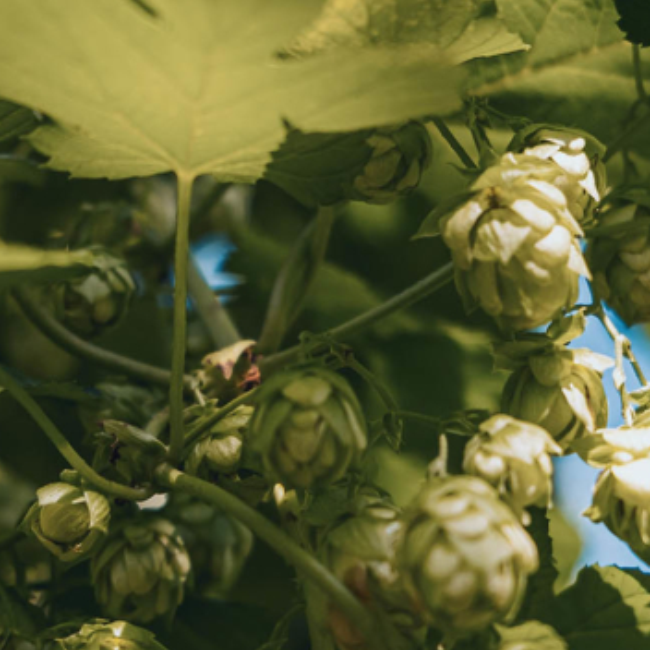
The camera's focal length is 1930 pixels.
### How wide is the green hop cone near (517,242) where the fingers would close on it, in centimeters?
From the image, the width of the green hop cone near (517,242) is estimated at 2.5 cm.

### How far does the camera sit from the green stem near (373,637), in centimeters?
Seen from the camera, the green stem near (373,637) lies at a depth of 34.3 cm.

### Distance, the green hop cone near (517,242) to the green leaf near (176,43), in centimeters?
The distance separating the green hop cone near (517,242) and the green leaf near (176,43) is roughly 7.2 cm.

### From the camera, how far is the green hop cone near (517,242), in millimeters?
The depth of the green hop cone near (517,242) is 360 mm.

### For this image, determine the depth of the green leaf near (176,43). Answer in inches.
Relative to the camera, the green leaf near (176,43) sits at a depth of 13.3 in.

